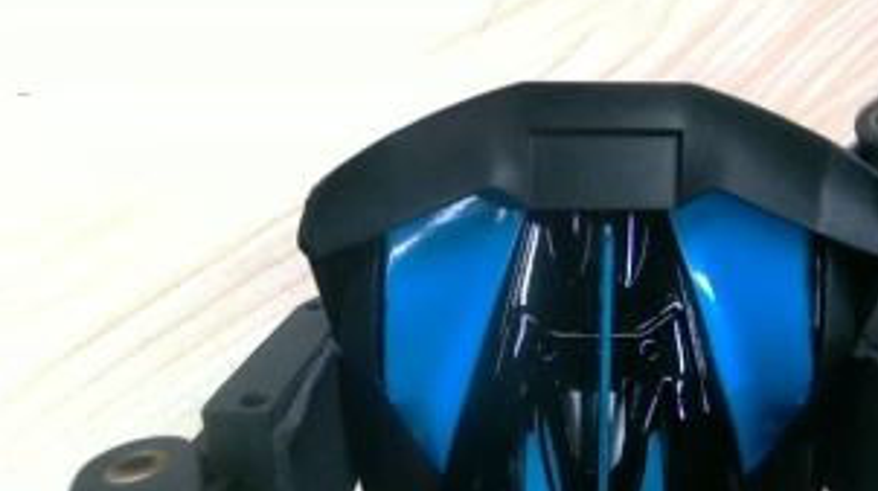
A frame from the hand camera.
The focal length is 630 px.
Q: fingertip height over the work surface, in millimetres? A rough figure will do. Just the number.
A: 89
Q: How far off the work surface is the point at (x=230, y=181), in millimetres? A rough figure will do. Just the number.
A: 0
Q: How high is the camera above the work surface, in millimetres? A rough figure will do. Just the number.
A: 192
